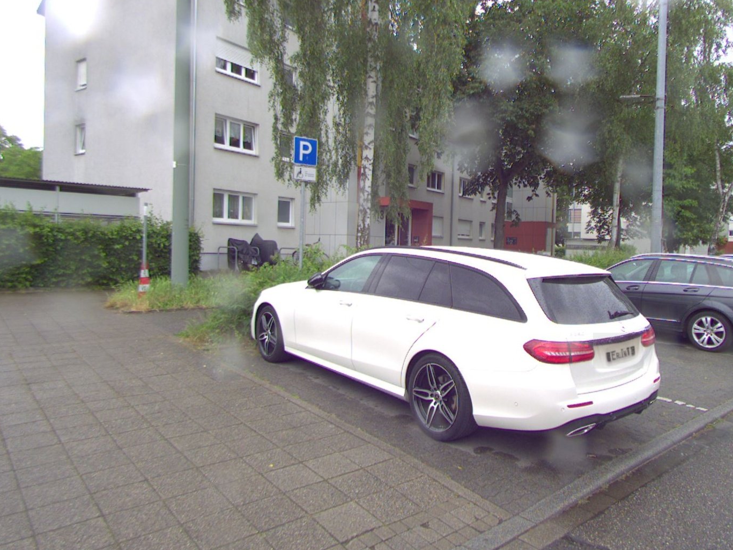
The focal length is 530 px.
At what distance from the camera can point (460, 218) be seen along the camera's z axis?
113 feet

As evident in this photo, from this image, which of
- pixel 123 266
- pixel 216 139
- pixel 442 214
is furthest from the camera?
pixel 442 214

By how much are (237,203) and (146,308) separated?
12.0 meters

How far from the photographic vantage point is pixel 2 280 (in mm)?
11781

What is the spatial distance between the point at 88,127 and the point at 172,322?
687 inches

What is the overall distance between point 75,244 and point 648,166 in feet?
86.1

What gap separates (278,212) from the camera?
22050 millimetres

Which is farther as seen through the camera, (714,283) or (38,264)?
(38,264)

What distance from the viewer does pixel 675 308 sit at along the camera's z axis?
27.6 feet

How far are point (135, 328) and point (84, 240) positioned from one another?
18.4 ft

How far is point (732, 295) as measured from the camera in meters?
7.83

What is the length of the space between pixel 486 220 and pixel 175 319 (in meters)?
31.0

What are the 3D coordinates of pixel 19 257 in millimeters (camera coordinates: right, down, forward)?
(-7357, -367, 11844)

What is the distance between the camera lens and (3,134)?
227 feet

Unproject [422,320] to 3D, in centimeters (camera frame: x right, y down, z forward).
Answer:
(47, 36, 441)

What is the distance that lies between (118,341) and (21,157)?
57.6 meters

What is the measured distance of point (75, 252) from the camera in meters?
12.5

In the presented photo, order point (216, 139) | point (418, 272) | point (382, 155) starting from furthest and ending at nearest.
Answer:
point (216, 139) → point (382, 155) → point (418, 272)

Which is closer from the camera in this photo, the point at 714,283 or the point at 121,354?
the point at 121,354

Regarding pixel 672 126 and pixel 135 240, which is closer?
pixel 135 240

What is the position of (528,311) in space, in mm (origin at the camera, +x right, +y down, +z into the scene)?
(1173, 253, 3774)

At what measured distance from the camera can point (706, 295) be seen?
8.04 meters

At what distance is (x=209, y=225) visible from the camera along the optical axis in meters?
19.6
